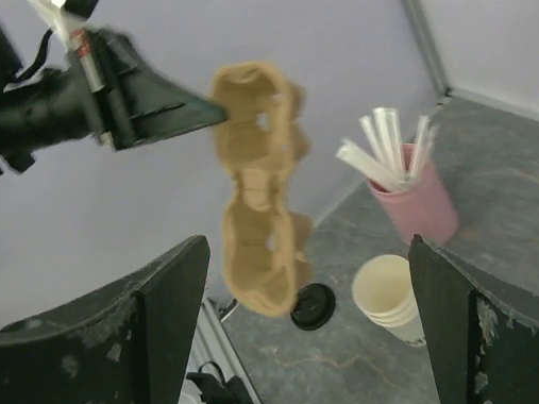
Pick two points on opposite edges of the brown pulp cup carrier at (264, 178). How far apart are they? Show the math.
True size: about 20.5 cm
Edges: (257, 63), (273, 315)
Apparent size = sqrt((273 - 257)^2 + (315 - 63)^2) = 253 px
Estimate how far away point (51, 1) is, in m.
0.330
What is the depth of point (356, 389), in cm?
62.2
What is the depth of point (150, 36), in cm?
64.5
